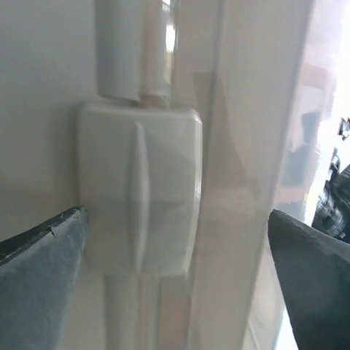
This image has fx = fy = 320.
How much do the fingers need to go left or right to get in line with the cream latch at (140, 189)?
Left: 17 mm
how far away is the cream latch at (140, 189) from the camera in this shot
153 mm
